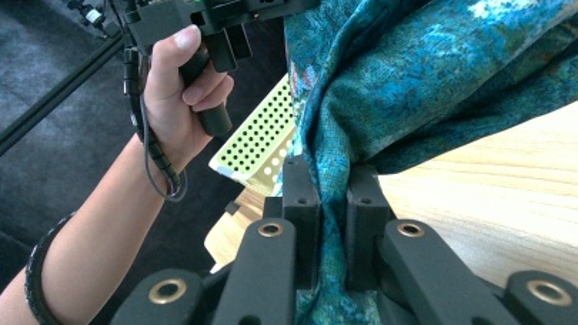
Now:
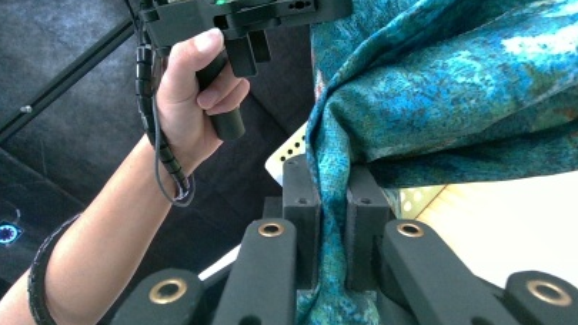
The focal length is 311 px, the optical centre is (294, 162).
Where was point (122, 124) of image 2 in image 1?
[80, 165]
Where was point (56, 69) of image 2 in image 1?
[10, 118]
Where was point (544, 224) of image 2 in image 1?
hidden
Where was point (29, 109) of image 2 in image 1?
out of view
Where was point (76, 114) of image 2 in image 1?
[32, 160]
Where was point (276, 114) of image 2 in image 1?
hidden
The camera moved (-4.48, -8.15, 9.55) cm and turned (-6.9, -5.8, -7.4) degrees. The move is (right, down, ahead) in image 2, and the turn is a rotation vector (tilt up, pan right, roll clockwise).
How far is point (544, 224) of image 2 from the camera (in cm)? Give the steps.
Same point in image 1: hidden, so can't triangulate
Depth ≈ 24.2 cm
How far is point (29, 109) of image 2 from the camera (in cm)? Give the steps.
Same point in image 1: out of view, so can't triangulate
Depth ≈ 89.2 cm
